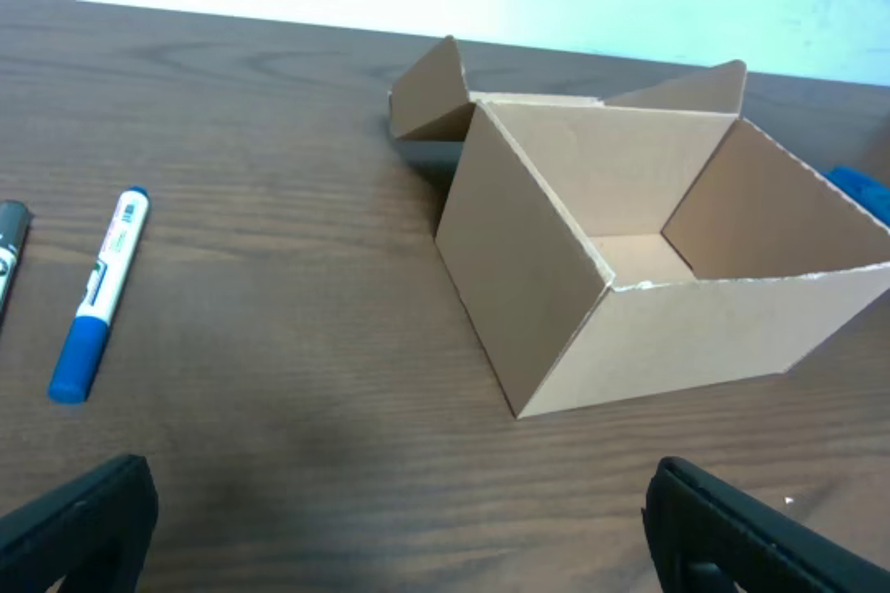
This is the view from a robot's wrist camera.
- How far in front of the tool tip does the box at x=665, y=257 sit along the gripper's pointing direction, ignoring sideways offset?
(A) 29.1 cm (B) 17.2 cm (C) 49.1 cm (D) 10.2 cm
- A
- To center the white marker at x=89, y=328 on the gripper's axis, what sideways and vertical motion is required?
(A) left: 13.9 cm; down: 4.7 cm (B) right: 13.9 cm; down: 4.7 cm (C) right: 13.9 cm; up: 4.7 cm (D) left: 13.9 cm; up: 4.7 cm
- A
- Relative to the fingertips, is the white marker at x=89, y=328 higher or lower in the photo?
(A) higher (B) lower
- A
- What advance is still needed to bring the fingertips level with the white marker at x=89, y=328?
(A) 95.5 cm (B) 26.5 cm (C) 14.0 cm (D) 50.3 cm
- C
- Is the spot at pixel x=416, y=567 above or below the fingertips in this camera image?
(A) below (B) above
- A
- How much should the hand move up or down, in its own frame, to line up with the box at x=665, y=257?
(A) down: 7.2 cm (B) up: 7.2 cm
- A
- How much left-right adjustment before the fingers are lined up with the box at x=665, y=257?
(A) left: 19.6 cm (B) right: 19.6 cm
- B
